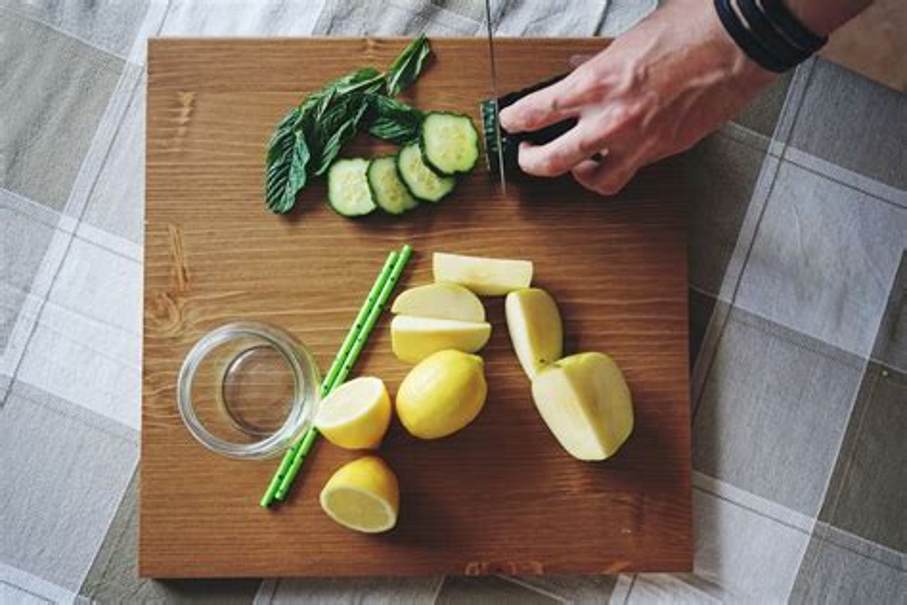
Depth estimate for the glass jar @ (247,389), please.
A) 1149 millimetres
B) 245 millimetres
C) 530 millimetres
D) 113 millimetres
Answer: A
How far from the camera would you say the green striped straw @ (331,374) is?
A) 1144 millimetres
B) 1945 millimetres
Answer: A
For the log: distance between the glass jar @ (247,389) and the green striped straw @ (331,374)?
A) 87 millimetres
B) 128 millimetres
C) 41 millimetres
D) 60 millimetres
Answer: D
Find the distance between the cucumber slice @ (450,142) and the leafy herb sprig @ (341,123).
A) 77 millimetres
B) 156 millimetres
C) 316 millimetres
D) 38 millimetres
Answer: A
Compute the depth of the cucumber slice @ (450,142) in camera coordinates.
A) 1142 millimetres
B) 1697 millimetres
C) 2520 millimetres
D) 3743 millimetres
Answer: A
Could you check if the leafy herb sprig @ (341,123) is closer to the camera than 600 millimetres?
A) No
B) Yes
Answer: A
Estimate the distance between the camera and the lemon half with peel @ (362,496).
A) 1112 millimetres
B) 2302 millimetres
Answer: A
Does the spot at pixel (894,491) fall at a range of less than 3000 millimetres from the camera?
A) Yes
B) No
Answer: A
